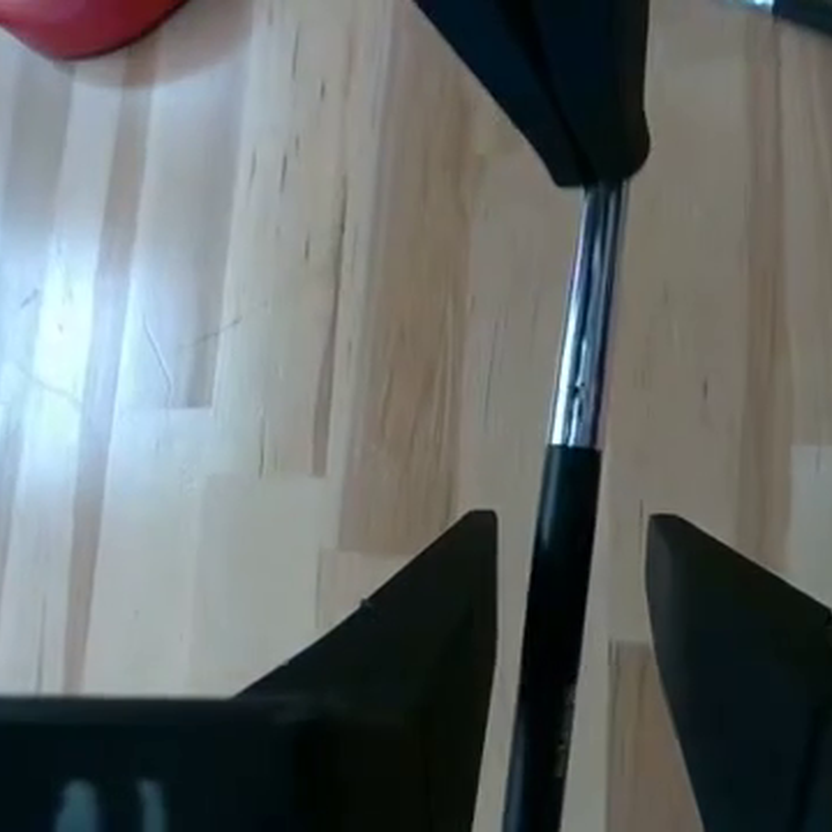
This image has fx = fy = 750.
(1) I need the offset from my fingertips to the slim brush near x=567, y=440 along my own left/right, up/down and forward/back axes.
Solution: The move is 0.3 centimeters left, 1.9 centimeters up and 0.3 centimeters back.
